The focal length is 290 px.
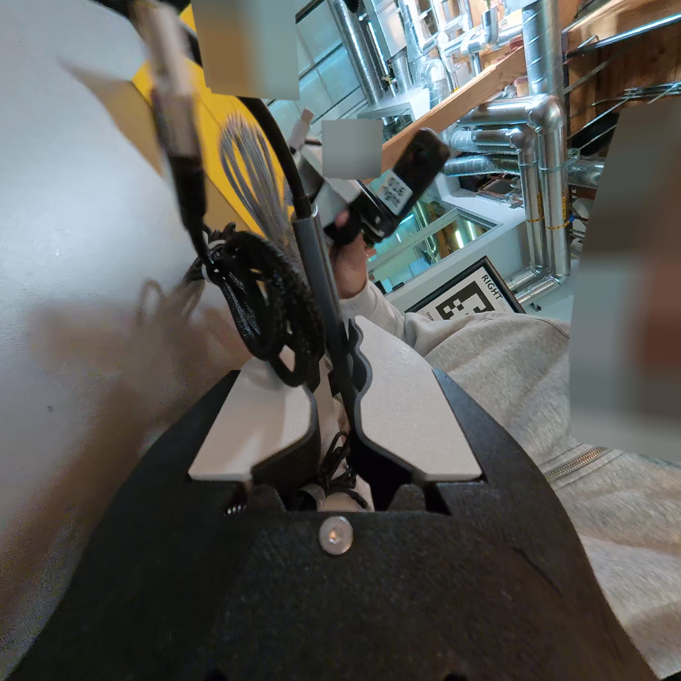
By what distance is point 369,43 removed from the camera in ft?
14.93

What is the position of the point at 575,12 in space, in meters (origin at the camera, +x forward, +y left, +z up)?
(2.226, -1.828, 2.557)

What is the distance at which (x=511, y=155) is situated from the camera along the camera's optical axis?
9.510 feet

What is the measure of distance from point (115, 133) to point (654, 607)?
0.54m

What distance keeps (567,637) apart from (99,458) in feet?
0.41

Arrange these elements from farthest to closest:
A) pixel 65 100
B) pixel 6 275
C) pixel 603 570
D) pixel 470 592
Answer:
pixel 603 570
pixel 65 100
pixel 6 275
pixel 470 592

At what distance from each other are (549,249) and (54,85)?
3420mm

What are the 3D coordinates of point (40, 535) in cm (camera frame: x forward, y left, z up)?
(7.3, 7.7, -5.0)

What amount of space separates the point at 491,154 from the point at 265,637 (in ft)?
13.48

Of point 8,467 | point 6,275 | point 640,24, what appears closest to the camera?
point 8,467

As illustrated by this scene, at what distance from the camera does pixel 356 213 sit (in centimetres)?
26.9

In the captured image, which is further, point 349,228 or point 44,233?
point 349,228

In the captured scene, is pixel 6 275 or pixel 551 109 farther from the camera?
pixel 551 109

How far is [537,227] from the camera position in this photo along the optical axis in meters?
2.71

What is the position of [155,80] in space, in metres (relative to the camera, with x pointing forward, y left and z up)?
(0.062, 0.040, 0.056)

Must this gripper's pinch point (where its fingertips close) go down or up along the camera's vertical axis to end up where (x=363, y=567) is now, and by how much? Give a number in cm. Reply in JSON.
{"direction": "down", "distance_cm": 4.6}

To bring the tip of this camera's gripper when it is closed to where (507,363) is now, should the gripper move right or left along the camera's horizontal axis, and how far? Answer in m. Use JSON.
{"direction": "right", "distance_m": 0.224}

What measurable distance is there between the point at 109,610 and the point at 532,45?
3.19 meters

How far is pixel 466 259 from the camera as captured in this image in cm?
305.7

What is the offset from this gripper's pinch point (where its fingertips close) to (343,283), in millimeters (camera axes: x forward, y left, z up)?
(197, -6, 58)

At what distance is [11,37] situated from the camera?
169 millimetres

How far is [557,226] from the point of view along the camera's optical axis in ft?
8.18

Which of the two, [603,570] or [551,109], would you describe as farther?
[551,109]

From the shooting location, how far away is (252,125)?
0.33 metres

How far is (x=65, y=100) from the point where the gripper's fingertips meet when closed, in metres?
0.23

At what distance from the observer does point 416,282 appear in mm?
3153

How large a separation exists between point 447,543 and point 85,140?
0.27 metres
